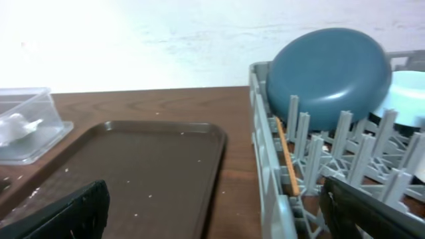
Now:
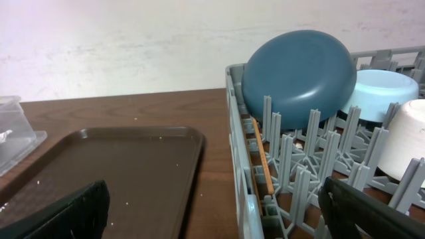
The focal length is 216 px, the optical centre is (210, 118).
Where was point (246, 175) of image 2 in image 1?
[275, 175]
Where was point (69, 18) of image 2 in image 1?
[97, 13]
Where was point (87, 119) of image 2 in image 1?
[111, 112]
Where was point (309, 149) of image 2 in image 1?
[337, 152]
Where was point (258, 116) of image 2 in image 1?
[283, 116]
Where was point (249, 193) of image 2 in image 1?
[279, 193]
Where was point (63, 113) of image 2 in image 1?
[88, 106]
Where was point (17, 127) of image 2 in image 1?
[47, 116]
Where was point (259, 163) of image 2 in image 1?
[284, 164]
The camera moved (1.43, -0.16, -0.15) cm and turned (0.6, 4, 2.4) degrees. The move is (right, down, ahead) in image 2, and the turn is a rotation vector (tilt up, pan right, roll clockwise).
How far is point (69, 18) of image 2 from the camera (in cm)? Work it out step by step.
Match in image 1: (97, 13)
Lens distortion: small
With the camera's turn undone = (97, 13) rotated by (-0.6, -4, -2.4) degrees = (73, 17)
Parallax in x = 73 - 69 = 4 px, too small to triangulate
Depth ≈ 55.6 cm
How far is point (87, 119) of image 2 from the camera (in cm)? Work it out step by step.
Match in image 1: (111, 112)
Lens distortion: small
With the camera's turn undone = (111, 112) rotated by (-0.6, -4, -2.4) degrees = (92, 119)
Parallax in x = 92 - 87 = 5 px, too small to triangulate
Depth ≈ 54.0 cm
